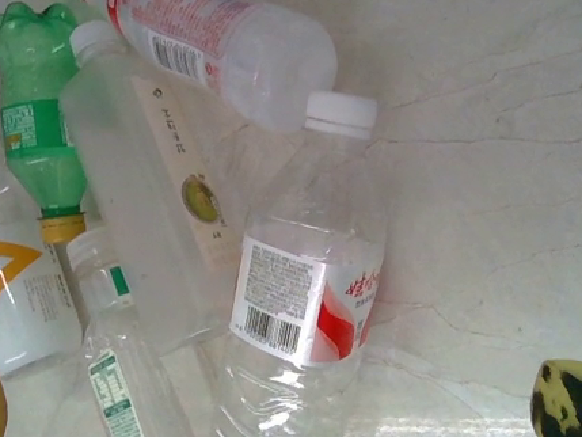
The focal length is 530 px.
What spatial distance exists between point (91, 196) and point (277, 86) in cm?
19.7

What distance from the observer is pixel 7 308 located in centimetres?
35.3

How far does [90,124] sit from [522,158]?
0.754ft

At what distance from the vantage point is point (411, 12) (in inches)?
10.05

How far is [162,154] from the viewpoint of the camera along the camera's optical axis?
0.29 m

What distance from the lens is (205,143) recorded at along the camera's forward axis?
328 mm

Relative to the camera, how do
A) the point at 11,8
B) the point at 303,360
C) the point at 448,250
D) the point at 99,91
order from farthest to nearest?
the point at 11,8
the point at 99,91
the point at 448,250
the point at 303,360

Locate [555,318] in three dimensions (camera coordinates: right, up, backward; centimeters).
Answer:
(11.5, -4.3, -24.0)

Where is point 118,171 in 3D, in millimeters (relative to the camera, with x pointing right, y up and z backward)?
(-97, 26, -294)

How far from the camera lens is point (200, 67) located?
0.836ft

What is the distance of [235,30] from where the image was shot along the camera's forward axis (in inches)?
9.25

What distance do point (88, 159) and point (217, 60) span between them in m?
0.11

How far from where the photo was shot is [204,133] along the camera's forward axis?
0.33 m

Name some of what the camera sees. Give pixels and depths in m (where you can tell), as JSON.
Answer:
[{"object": "green bottle", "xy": [34, 120], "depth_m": 0.327}, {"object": "clear red-and-white-labelled bottle", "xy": [299, 323]}]

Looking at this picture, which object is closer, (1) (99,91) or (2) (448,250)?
(2) (448,250)

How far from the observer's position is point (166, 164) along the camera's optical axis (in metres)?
0.29

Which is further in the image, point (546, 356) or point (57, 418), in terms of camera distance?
point (57, 418)

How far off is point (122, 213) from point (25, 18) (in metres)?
0.15
